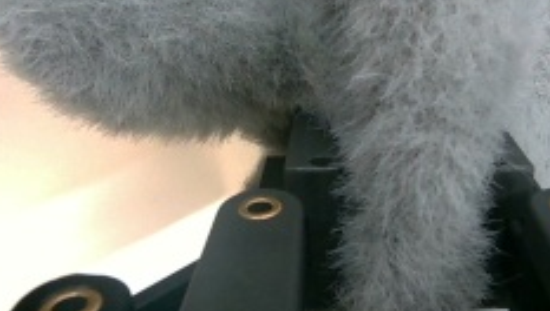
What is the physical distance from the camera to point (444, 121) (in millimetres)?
79

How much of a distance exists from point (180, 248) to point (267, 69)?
0.275 meters

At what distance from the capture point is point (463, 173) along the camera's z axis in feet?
0.261

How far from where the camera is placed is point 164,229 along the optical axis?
360mm

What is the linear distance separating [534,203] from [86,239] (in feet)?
1.061

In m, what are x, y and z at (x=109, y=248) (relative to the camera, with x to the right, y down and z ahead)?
(-0.104, 0.060, 0.349)

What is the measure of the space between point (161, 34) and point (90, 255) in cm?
28.0

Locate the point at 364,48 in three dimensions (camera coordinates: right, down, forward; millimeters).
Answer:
(15, -18, 83)

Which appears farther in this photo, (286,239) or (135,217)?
(135,217)

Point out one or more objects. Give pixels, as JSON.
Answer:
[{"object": "mitten", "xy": [324, 34]}]

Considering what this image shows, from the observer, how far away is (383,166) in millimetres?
81

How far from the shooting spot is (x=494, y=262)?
81 mm

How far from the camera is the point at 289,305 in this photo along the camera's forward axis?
0.058 m

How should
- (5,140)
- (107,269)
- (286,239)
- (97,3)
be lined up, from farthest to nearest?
(107,269)
(5,140)
(97,3)
(286,239)

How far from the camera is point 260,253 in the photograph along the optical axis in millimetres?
67

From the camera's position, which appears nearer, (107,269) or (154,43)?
(154,43)

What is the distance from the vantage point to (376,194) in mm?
82

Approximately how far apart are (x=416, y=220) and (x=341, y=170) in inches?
0.58
